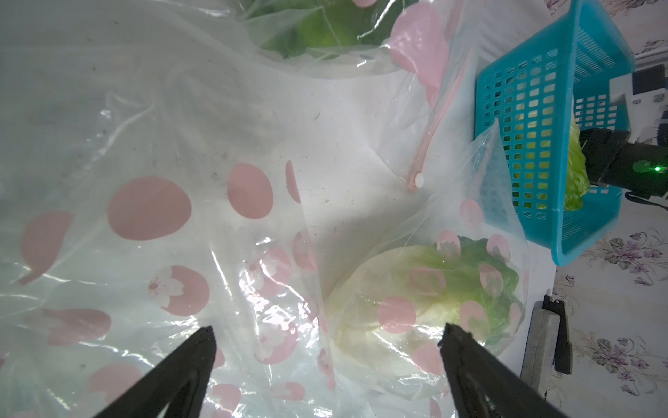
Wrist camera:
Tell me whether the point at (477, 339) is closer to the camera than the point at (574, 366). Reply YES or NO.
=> YES.
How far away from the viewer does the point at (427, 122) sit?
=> 10.6 inches.
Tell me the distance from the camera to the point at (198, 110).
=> 5.9 inches.
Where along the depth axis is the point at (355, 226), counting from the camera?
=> 8.8 inches.
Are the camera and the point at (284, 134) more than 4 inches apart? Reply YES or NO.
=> YES.
